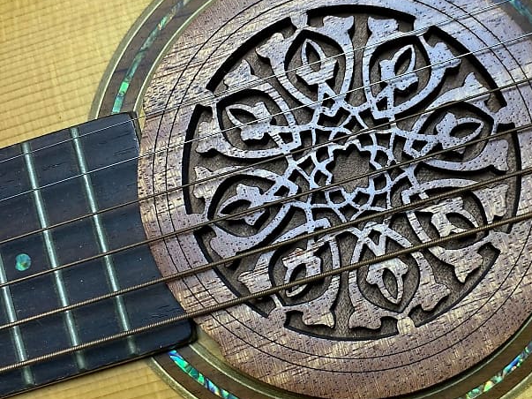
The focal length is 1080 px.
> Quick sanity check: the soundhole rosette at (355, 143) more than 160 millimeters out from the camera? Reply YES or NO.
YES
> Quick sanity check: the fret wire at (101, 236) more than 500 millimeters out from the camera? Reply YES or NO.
NO
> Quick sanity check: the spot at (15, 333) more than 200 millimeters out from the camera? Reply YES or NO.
YES
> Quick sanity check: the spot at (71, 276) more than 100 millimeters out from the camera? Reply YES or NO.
YES
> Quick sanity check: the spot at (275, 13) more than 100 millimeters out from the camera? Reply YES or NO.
YES
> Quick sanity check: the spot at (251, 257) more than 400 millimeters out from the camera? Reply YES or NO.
NO
